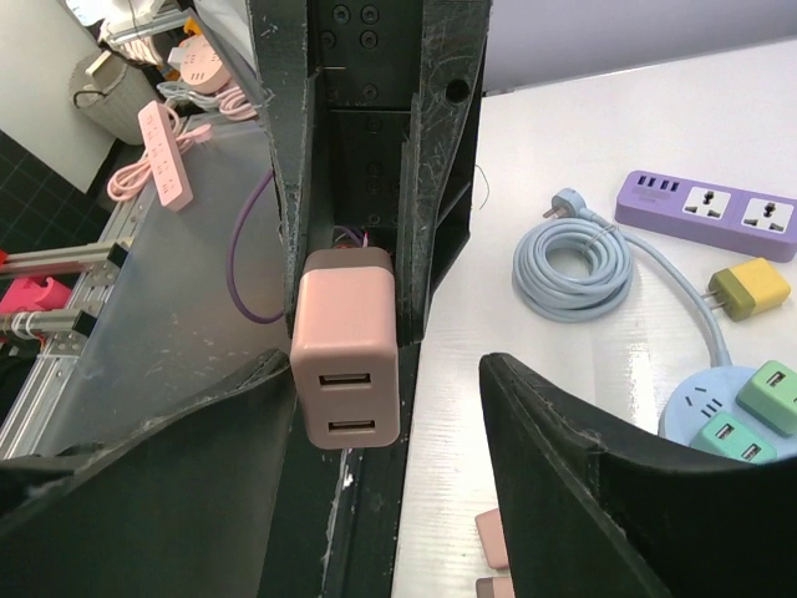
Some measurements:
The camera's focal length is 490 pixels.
(1) A person stands in front of the camera, facing it. Which of their hands, left or right, is nearer to the green plug at (724, 436)?
Solution: Left
(2) If a vertical line through the gripper splits the frame and I delete the piece lacking the yellow plug at (751, 287), is it the left or right piece that gets deleted?
Solution: Left
(3) Splitting the photo into two halves along a vertical line through the gripper, is the green plug at (724, 436) missing from the right or left part?
Solution: Left
